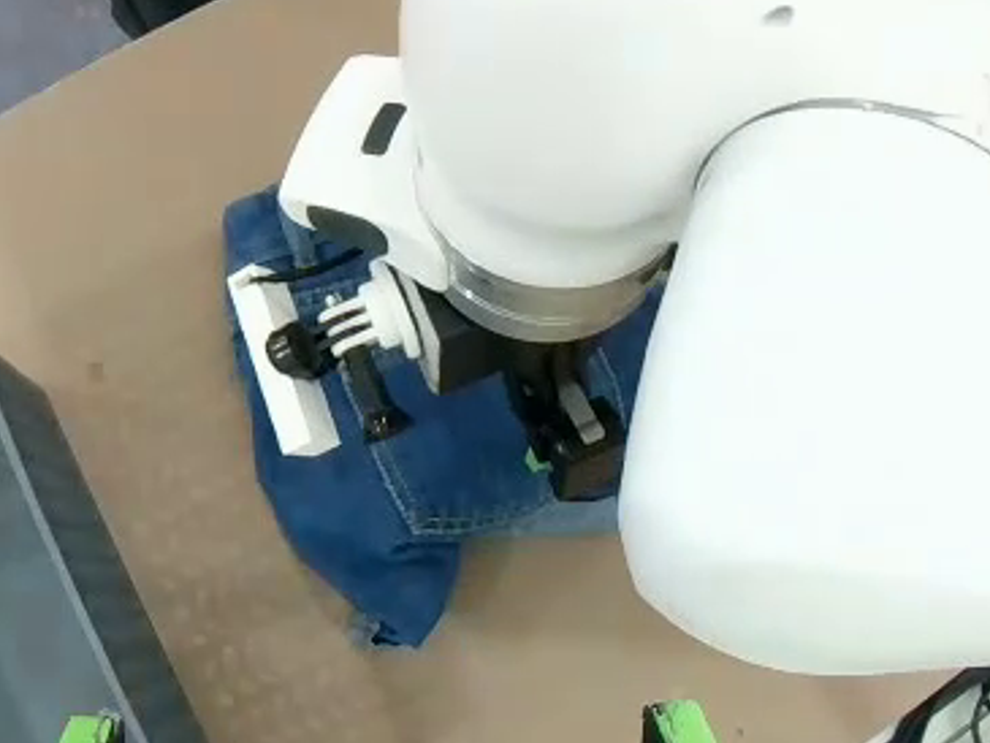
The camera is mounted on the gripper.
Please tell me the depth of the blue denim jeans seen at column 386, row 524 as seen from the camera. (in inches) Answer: 18.7 inches
